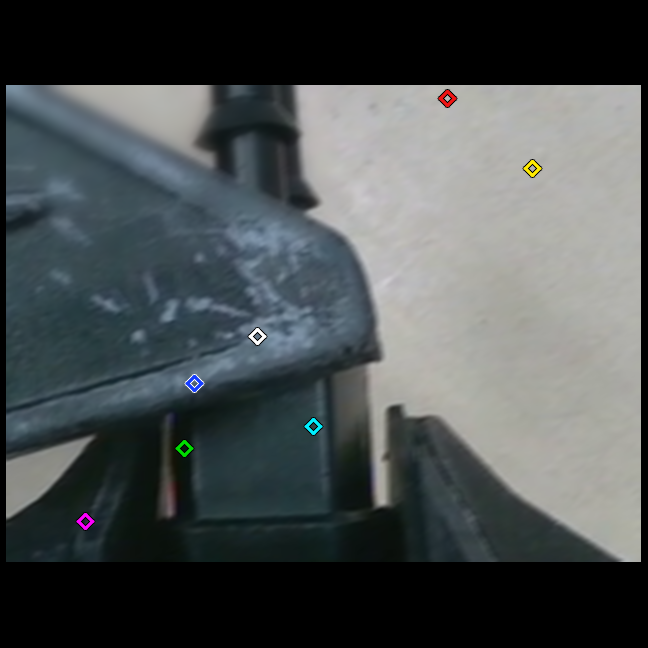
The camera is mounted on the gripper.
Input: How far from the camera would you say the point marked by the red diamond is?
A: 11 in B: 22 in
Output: A
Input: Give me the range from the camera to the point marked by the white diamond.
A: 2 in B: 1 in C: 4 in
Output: C
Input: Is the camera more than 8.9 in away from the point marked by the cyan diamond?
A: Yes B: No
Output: B
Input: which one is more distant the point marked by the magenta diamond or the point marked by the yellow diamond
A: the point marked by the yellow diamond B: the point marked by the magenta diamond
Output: A
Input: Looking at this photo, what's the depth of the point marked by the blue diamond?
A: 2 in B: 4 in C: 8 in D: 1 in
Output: B
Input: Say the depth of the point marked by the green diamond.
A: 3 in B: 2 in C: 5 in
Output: C
